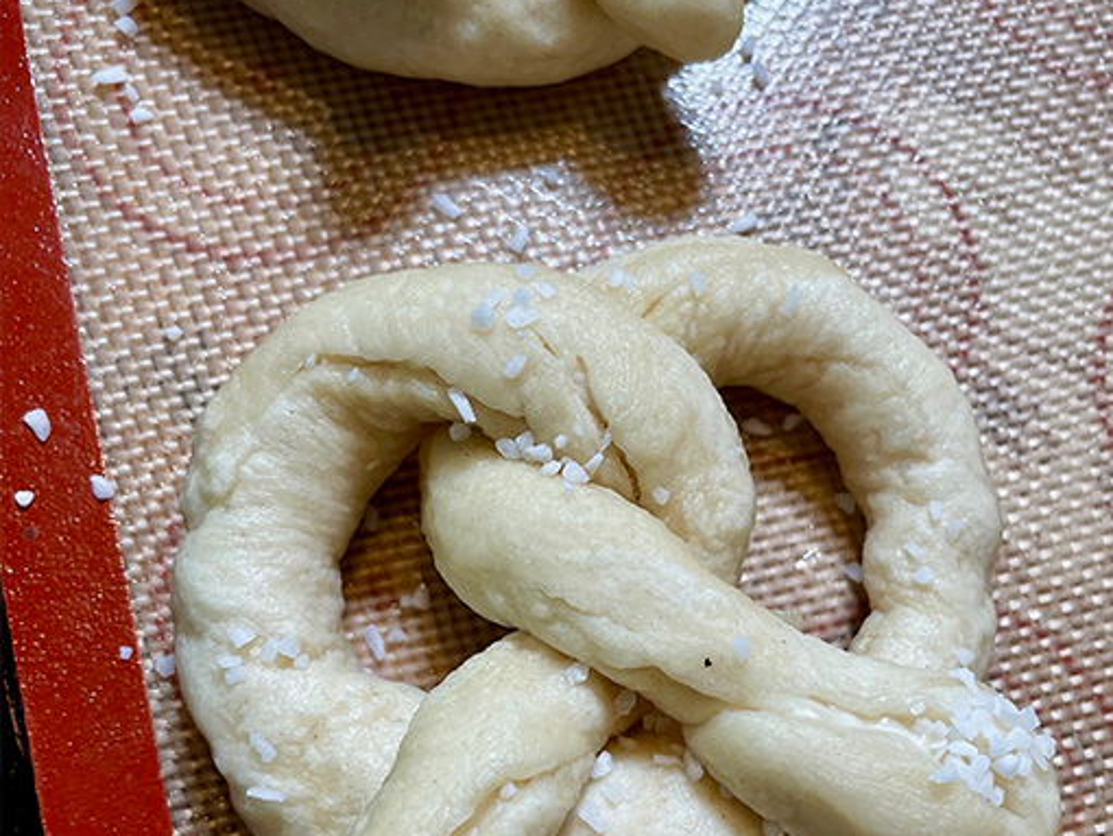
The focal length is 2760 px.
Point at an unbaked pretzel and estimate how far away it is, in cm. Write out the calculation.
Pixel: (614, 592)
Endpoints: (182, 559), (1033, 717)
Size in the image = sqrt((1033 - 182)^2 + (717 - 559)^2) = 866 px
Actual size: about 11.0 cm
Depth = focal length * actual size / size in the image = 2760 * 11.0 / 866 = 35.1 cm
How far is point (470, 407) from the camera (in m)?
0.352
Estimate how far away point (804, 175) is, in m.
0.398
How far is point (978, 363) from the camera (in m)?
0.396
